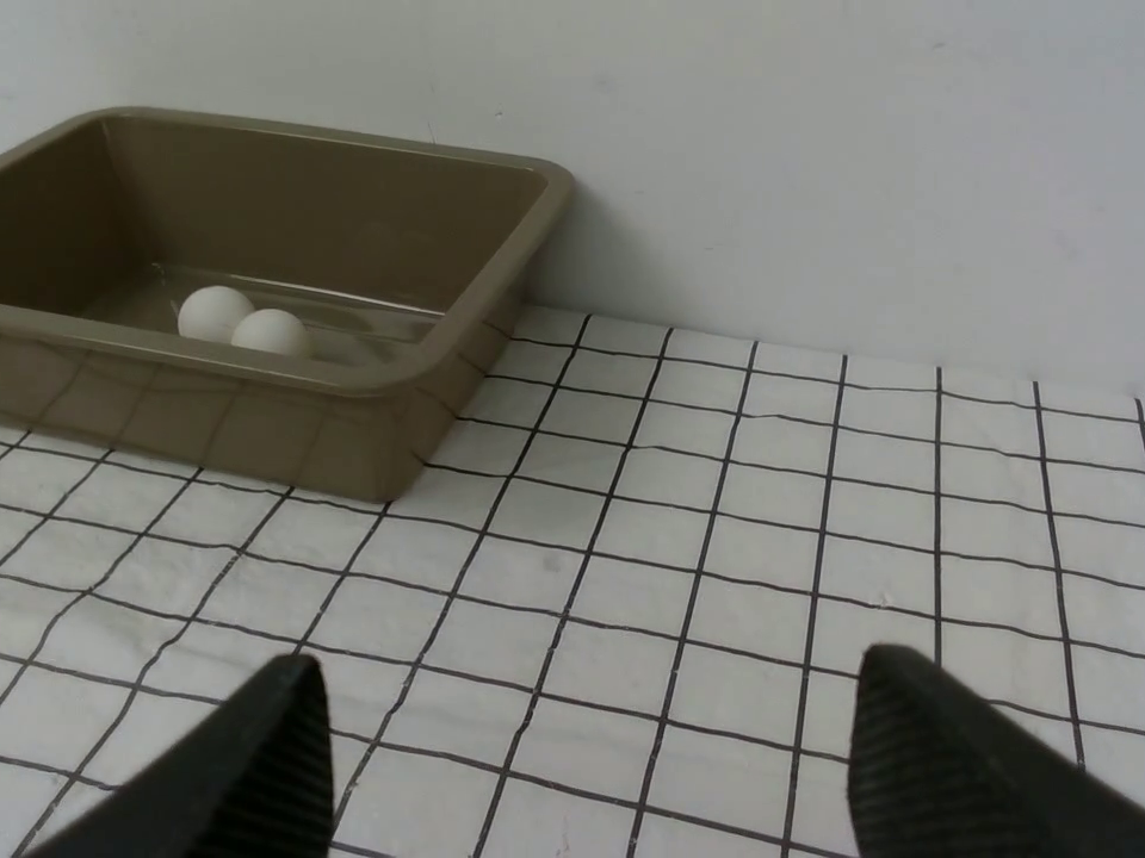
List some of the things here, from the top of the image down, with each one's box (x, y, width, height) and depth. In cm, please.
1. white ball: [178, 286, 76, 57], 57.4 cm
2. white ball: [230, 309, 82, 49], 55.5 cm

